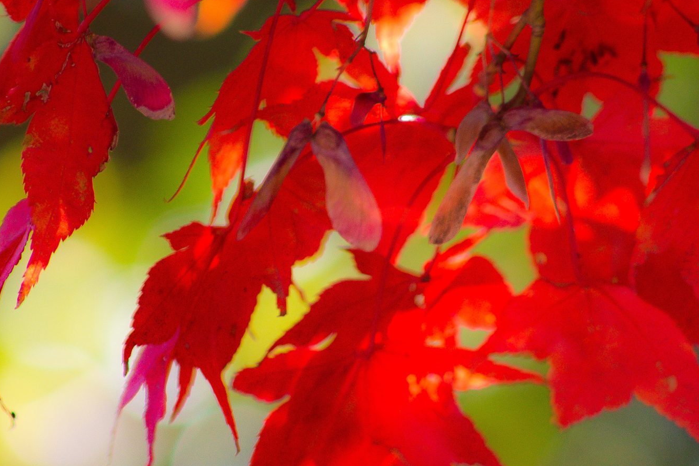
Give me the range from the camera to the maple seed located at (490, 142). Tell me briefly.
The depth is 14.5 cm.
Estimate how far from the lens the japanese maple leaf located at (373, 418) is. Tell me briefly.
17.7 cm from the camera.
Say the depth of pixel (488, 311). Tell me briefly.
It's roughly 18.6 cm from the lens.
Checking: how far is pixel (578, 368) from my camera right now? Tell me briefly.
About 17.9 cm.
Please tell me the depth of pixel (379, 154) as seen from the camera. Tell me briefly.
Depth: 17.4 cm.
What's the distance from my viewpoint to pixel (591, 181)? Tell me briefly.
Around 18.7 cm.
